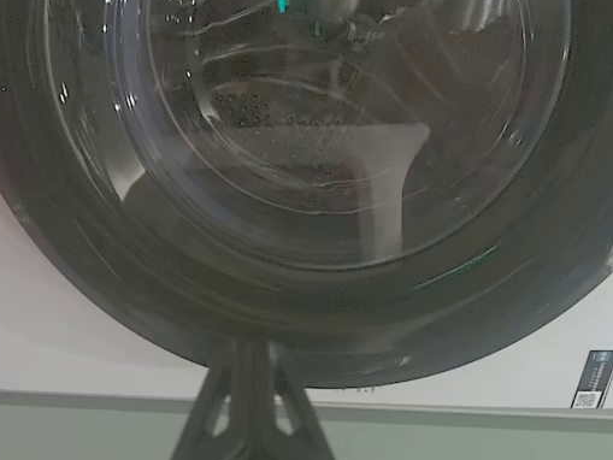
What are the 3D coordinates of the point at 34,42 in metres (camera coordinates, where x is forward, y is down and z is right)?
(0.405, -0.125, -0.182)

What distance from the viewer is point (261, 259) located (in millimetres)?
498

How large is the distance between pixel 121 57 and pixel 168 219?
0.126 m

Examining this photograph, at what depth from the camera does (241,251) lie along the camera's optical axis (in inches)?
19.60

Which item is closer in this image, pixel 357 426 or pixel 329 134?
pixel 329 134

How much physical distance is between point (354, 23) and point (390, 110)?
2.63 inches

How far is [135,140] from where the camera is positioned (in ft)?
1.587

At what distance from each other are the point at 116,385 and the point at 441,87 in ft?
1.334

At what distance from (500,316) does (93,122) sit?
1.110ft

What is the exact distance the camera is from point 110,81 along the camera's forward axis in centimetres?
46.4

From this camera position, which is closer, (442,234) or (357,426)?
(442,234)

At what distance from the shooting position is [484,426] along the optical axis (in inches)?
22.81

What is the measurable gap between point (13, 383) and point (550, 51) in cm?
57.0

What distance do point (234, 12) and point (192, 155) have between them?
0.365 ft

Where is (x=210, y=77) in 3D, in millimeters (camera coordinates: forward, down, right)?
(479, -117, -76)

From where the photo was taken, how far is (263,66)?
0.476 meters

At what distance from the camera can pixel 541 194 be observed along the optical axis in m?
0.436

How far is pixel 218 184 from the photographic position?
1.646 ft

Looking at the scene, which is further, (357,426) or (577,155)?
(357,426)

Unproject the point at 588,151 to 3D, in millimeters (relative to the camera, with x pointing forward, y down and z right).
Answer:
(416, -51, 187)

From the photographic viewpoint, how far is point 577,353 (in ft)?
1.717
